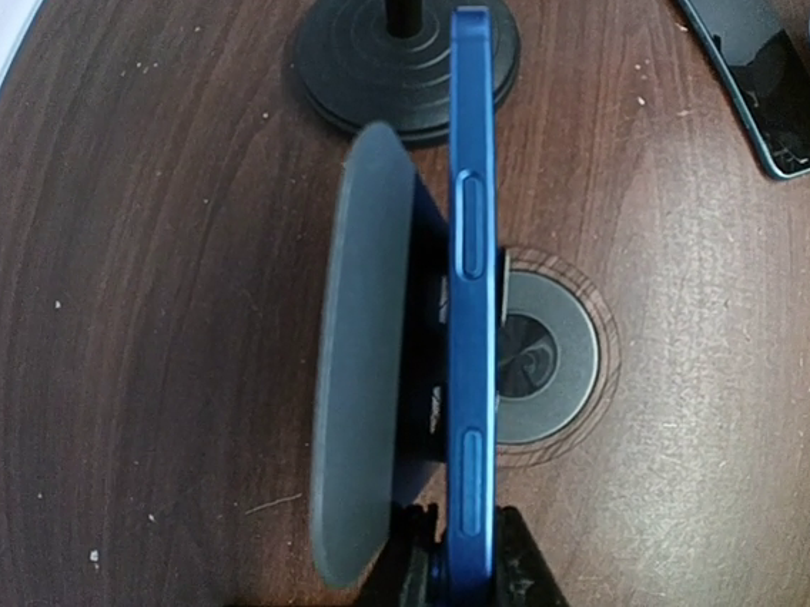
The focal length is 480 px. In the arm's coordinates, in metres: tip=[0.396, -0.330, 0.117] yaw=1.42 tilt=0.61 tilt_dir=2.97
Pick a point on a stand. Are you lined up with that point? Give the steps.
Stand: pixel (372, 44)
Where the gripper would land, going straight down: (461, 528)
Offset right in the picture ≈ -0.040 m
Offset up in the picture ≈ 0.180 m
Picture right, in the arm's axes = (cos(yaw), sin(yaw)) = (cos(1.42), sin(1.42)) = (0.150, 0.989)
Picture up, in the arm's axes = (-sin(yaw), cos(yaw)) = (-0.989, 0.150)
Move = offset right × picture right + offset up × picture up = -0.040 × (0.150, 0.989) + 0.180 × (-0.989, 0.150) = (-0.184, -0.013) m
Target = tip + move = (0.396, -0.330) + (-0.184, -0.013) = (0.212, -0.343) m
Distance to move = √((-0.184)² + (-0.013)²) = 0.184 m
Lined up (within 0.02 m)? 0.184 ≥ 0.02, so no
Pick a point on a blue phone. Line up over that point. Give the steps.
Blue phone: pixel (474, 201)
Where the gripper would land, going straight down: (461, 528)
Offset right in the picture ≈ 0.002 m
Offset up in the picture ≈ 0.061 m
Picture right, in the arm's axes = (cos(yaw), sin(yaw)) = (cos(1.42), sin(1.42)) = (0.150, 0.989)
Picture up, in the arm's axes = (-sin(yaw), cos(yaw)) = (-0.989, 0.150)
Move = offset right × picture right + offset up × picture up = 0.002 × (0.150, 0.989) + 0.061 × (-0.989, 0.150) = (-0.060, 0.011) m
Target = tip + move = (0.396, -0.330) + (-0.060, 0.011) = (0.336, -0.319) m
Distance to move = √((-0.060)² + 0.011²) = 0.061 m
Already lined up (within 0.02 m)? 0.061 ≥ 0.02, so no
